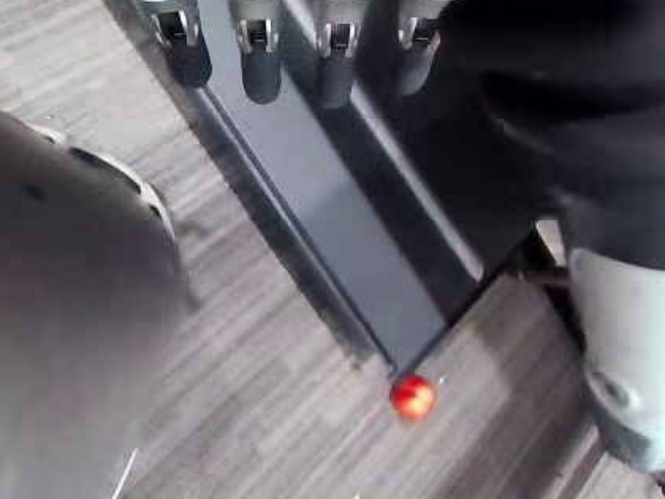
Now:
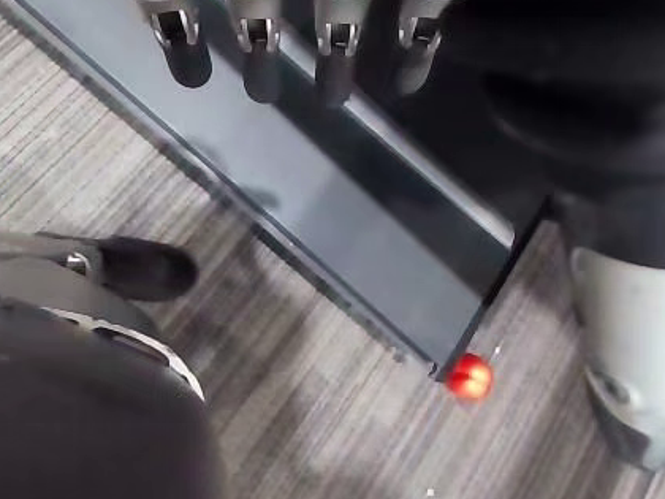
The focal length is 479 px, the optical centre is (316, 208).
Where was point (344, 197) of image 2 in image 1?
[349, 200]
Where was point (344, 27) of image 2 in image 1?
on the gripper
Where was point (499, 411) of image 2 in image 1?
[432, 436]
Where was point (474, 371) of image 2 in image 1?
[420, 391]
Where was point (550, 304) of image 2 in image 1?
[493, 350]
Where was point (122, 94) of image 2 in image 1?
hidden
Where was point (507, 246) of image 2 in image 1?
[476, 279]
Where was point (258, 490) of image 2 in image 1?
[203, 460]
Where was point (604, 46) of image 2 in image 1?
on the gripper
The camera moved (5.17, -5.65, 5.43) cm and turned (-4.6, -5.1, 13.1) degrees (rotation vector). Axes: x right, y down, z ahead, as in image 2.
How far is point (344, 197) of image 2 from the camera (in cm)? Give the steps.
In image 1: (349, 200)
Lens distortion: small
With the camera's turn undone = (349, 200) rotated by (4.6, 5.1, -13.1) degrees = (385, 149)
Disparity in y = 149 - 197 = -48 px
Pixels from centre = 149 - 208 = -59 px
Depth = (focal length * move down - pixels from centre * move ahead) / disparity = (479 * (-5.65) - (-59) * 5.43) / (-48) = (-2706.35 - (-320.37)) / (-48) = -2385.98 / (-48) = 49.7 cm
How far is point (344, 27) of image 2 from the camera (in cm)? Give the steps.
In image 1: it moves with the camera, so can't triangulate
Depth by eye ≈ 13.9 cm
